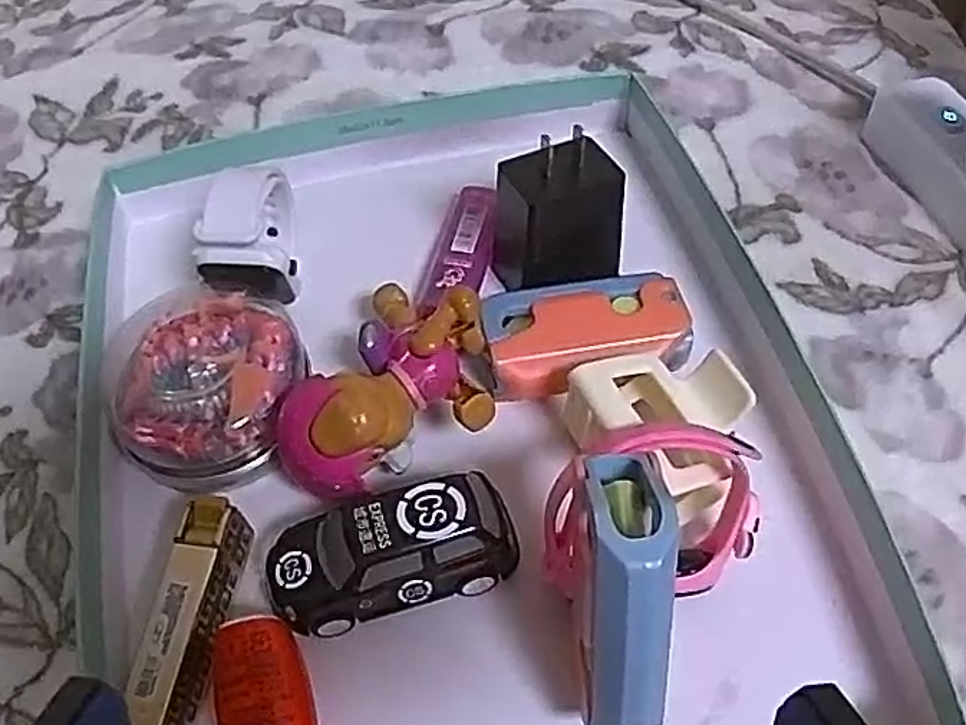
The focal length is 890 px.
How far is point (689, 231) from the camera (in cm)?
33.3
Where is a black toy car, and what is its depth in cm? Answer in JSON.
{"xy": [394, 557], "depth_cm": 23.9}
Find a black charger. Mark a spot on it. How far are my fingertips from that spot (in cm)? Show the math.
Where the fingertips would meet: pixel (451, 684), depth ≈ 12.9 cm
Black charger: pixel (556, 220), depth ≈ 28.7 cm
Forward = object depth - fingertip depth = 28.7 - 12.9 = 15.8 cm
Right of the fingertips ≈ 3.6 cm
Down from the fingertips ≈ -11.0 cm
Distance = √(forward² + right² + down²) = √(15.8² + 3.6² + (-11.0)²) = 19.6 cm
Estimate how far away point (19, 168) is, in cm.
39.6
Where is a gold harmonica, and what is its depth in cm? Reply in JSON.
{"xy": [185, 629], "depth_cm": 23.7}
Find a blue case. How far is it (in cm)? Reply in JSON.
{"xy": [627, 622], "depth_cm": 19.4}
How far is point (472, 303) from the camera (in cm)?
27.1
